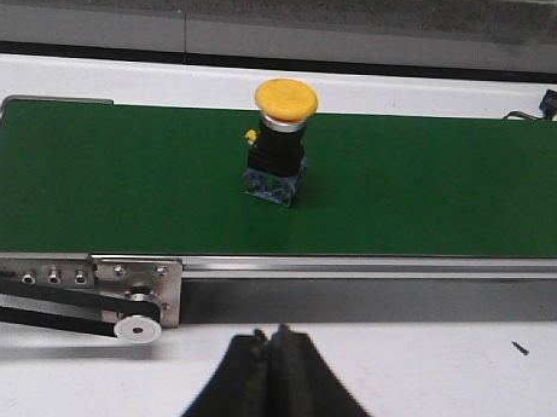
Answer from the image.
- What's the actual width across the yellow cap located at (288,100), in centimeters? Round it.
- 4 centimeters.
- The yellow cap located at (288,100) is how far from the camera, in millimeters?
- 344 millimeters.
